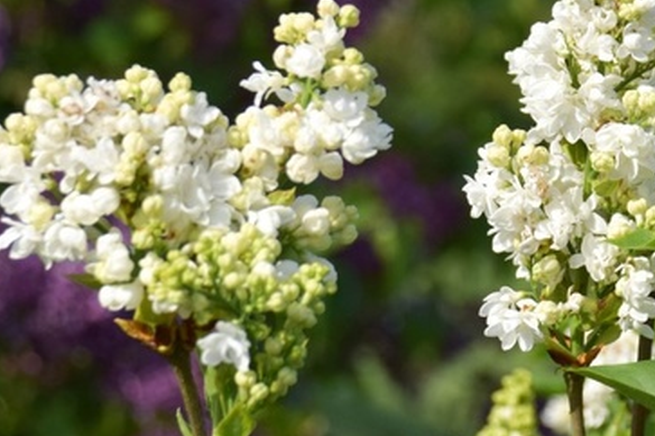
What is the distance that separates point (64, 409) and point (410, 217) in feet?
1.80

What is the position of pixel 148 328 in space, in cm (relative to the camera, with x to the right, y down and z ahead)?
(-6, 4, 57)

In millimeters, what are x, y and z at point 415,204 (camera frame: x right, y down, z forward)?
(126, -19, 2312)

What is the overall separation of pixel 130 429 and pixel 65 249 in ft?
5.06

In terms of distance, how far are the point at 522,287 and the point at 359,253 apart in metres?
1.65

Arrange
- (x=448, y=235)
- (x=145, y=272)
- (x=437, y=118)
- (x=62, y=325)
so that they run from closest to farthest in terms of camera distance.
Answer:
(x=145, y=272) → (x=62, y=325) → (x=448, y=235) → (x=437, y=118)

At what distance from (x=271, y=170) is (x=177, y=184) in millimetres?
36

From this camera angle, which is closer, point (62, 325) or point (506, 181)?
point (506, 181)

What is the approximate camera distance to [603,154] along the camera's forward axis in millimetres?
526

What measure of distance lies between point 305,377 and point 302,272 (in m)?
1.80

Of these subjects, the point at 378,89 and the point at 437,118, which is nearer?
the point at 378,89

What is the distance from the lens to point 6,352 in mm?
1986

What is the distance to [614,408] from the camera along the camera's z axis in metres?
0.76

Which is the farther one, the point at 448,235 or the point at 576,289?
the point at 448,235

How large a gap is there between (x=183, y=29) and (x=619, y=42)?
165cm

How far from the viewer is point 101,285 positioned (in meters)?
0.57

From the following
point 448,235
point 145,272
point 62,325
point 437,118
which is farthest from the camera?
point 437,118

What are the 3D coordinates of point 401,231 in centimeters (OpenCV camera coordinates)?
(10, 2, 225)

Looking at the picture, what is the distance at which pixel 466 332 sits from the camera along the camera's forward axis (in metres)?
2.53

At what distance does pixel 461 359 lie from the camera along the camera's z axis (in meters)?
2.67

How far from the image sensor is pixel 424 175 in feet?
7.95

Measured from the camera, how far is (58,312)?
183 centimetres

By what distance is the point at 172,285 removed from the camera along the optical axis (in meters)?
0.53
